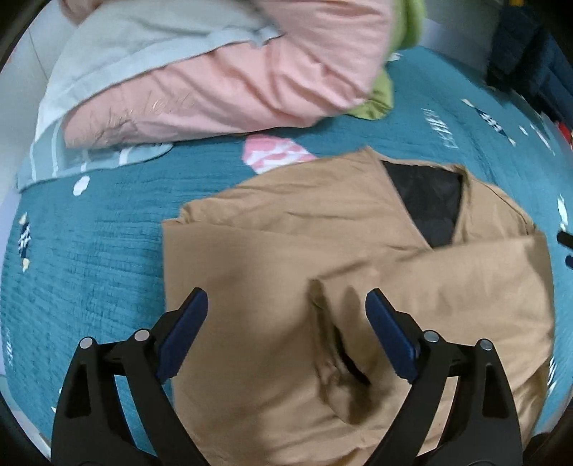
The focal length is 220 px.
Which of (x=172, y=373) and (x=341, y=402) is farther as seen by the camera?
(x=341, y=402)

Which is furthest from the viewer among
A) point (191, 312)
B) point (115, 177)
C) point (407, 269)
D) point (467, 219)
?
point (115, 177)

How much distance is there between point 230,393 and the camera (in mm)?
113

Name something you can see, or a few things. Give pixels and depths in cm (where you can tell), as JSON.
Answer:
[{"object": "pink padded garment", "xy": [233, 82], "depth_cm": 17.3}, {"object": "teal quilt", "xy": [90, 251]}, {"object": "tan jacket", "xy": [287, 251], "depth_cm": 15.8}]

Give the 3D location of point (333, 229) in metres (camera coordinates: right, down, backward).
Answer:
(0.035, -0.001, -0.167)

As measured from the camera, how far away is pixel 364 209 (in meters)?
0.17

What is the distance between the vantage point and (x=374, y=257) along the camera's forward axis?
160mm

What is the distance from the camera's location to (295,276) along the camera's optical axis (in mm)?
152

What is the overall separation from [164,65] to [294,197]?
20.2 centimetres

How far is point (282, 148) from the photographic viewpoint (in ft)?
0.77

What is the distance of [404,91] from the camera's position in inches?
12.12

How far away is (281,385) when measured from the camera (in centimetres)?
11.8

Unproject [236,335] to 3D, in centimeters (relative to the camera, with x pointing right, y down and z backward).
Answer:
(-3.4, 6.9, -13.1)

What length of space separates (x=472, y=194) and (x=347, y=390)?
9.56 inches

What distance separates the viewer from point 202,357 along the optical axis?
0.12 meters

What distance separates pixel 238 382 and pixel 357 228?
14.4 centimetres

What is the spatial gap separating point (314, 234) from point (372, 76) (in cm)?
17.1

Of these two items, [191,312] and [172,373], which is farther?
[191,312]
